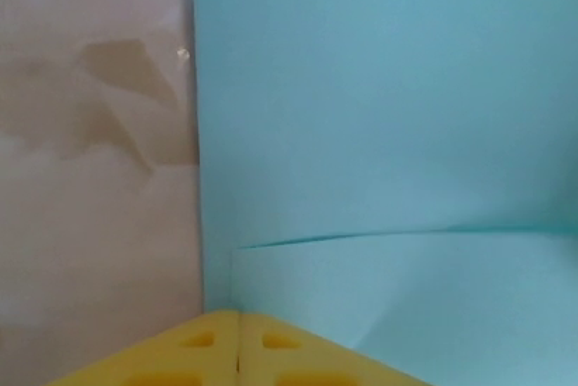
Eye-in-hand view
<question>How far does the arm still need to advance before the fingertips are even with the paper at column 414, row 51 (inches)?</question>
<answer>Close to 0.9 in.</answer>
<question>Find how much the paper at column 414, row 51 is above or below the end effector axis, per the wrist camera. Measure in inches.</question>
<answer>About 1.7 in up.</answer>
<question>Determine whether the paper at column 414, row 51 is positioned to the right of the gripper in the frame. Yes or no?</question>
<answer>yes</answer>
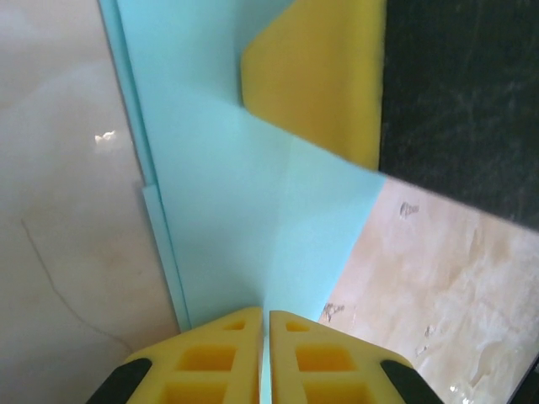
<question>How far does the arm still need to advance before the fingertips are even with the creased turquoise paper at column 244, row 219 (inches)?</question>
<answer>Close to 0.3 in.</answer>
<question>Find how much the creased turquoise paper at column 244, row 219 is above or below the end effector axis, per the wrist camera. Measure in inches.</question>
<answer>About 1.2 in up.</answer>
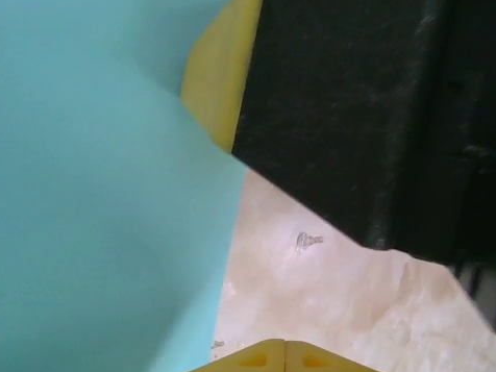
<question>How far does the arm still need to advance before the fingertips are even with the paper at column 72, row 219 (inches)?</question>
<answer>Close to 0.8 in.</answer>
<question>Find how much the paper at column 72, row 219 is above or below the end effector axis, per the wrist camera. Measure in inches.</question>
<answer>About 1.0 in up.</answer>
